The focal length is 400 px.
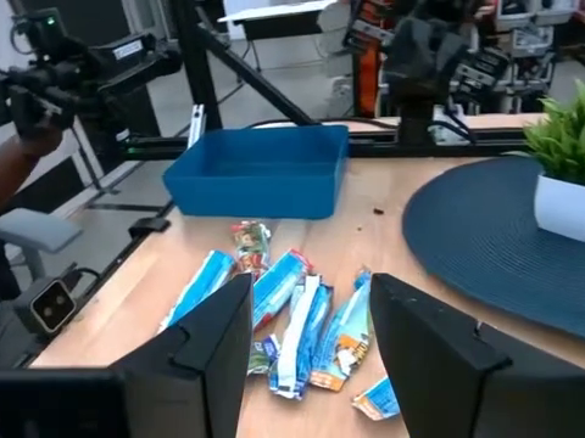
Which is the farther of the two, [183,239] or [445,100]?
[445,100]

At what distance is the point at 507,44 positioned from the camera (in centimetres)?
198.3

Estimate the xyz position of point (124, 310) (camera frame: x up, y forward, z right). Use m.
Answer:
(-0.103, 0.433, -0.188)

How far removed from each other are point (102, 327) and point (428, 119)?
549 mm

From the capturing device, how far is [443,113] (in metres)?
0.658

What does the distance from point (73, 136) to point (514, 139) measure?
2.732 metres

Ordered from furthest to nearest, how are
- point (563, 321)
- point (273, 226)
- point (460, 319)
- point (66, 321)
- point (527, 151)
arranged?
point (527, 151) → point (273, 226) → point (66, 321) → point (563, 321) → point (460, 319)

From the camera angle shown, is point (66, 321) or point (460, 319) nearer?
point (460, 319)

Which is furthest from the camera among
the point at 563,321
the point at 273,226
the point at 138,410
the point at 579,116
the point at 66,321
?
the point at 273,226

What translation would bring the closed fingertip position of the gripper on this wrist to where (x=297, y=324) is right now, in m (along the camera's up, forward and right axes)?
(-0.076, 0.248, -0.001)

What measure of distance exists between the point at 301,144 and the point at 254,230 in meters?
0.218

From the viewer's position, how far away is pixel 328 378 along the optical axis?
1.081ft

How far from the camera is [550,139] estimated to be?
41.3 cm

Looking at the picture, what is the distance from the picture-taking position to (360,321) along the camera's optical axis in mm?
361

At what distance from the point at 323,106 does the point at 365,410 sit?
3.257m

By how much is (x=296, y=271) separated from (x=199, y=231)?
0.186 meters

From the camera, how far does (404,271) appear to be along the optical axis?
43.3 centimetres

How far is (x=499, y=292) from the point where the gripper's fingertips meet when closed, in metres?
0.335

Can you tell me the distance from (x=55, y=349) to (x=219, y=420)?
0.413m

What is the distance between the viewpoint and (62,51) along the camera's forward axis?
28.00 inches

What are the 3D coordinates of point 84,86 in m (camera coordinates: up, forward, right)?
(0.255, 0.743, -0.401)

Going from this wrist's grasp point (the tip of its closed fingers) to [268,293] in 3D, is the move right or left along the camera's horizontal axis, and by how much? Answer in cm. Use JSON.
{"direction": "left", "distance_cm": 3.0}

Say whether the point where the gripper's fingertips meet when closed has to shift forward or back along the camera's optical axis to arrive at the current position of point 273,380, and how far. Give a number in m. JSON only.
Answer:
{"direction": "forward", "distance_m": 0.217}

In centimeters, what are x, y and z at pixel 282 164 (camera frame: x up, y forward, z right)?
(9.3, 68.1, -1.9)

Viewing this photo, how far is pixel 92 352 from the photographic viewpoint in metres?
0.387

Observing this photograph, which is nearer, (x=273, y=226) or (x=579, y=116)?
(x=579, y=116)

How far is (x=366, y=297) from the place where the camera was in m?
0.377
